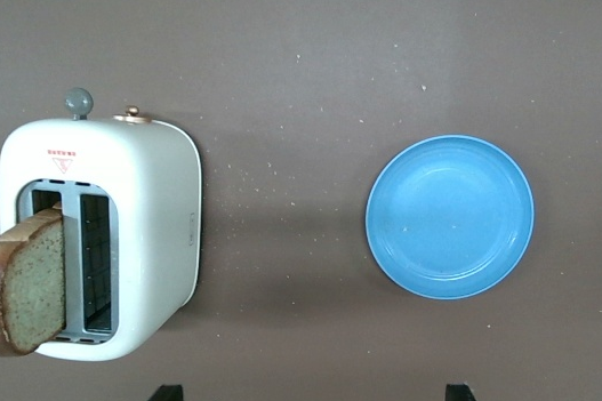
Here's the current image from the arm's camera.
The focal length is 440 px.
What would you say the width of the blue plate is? Approximately 7.8 inches.
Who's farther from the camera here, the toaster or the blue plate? The blue plate is deeper.
